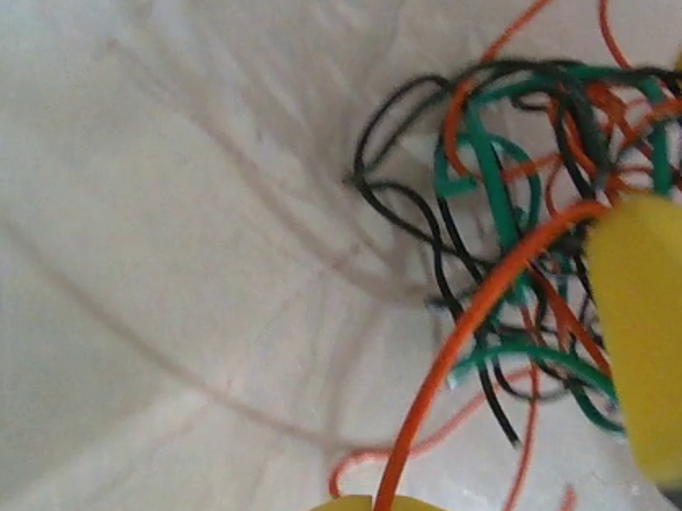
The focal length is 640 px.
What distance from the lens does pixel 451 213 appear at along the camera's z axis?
144 millimetres

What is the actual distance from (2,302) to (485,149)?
87 millimetres

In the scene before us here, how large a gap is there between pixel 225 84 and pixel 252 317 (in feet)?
0.132

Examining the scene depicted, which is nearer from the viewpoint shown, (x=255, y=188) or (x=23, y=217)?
(x=23, y=217)

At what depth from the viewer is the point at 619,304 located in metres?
0.089

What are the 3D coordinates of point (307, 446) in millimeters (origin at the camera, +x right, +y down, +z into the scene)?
(-7, 39, 130)

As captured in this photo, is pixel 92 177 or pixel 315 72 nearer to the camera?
pixel 92 177

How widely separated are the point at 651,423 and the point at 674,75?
0.062 meters

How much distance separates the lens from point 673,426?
0.266 feet

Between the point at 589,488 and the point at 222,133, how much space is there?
0.182 m

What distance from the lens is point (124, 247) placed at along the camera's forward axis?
100 mm

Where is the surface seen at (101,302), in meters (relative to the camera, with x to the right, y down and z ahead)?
(-0.036, 0.007, 0.099)

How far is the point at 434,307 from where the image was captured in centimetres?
14.7

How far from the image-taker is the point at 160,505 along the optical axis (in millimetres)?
111

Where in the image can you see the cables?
[535, 196]

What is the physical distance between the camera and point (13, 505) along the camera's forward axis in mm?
95

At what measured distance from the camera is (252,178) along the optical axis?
11.2 cm

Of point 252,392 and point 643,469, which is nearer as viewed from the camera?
point 643,469
